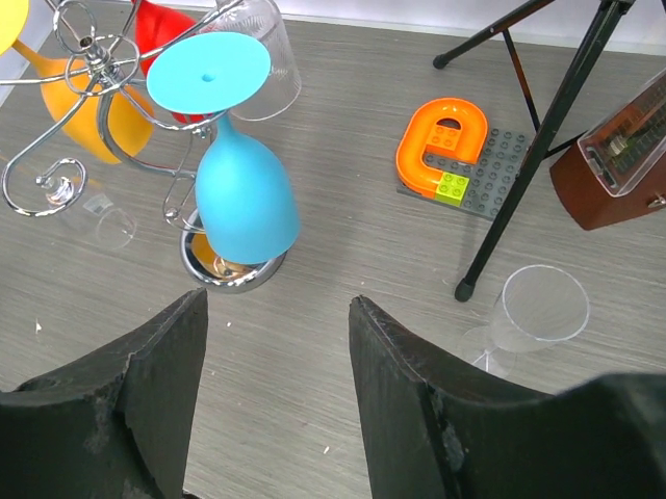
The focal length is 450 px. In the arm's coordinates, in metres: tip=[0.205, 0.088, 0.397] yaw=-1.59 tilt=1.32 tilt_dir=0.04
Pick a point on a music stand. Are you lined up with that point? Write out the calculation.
Music stand: pixel (548, 127)
Going straight down, the gripper lands at: (355, 409)
Gap right in the picture: about 0.193 m
Gap up in the picture: about 0.216 m
Picture right, in the arm's axes = (cos(yaw), sin(yaw)) = (cos(-1.59), sin(-1.59)) = (-0.019, -1.000)
Picture up, in the arm's axes = (-sin(yaw), cos(yaw)) = (1.000, -0.019)
Move = gap right * picture right + gap up * picture up = 0.193 * (-0.019, -1.000) + 0.216 * (1.000, -0.019) = (0.212, -0.197) m
Goal = tip + move = (0.205, 0.088) + (0.212, -0.197) = (0.417, -0.109) m
Length of the move = sqrt(0.212^2 + (-0.197)^2) = 0.289 m
Lined up (within 0.02 m)? 0.289 >= 0.02, so no
